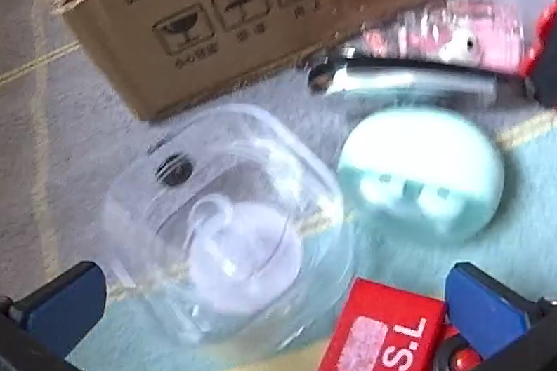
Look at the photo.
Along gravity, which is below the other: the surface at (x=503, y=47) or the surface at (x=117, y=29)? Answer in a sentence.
The surface at (x=503, y=47) is lower.
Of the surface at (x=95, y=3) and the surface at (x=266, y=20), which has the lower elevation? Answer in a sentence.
The surface at (x=266, y=20) is lower.
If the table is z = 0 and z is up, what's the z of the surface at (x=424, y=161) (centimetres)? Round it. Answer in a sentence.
It's 2 centimeters up.
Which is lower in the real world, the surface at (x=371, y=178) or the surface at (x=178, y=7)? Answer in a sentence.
It's the surface at (x=371, y=178).
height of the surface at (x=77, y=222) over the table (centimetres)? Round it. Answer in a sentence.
It's 0 centimeters up.
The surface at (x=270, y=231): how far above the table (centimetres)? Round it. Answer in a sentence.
It's 0 centimeters up.
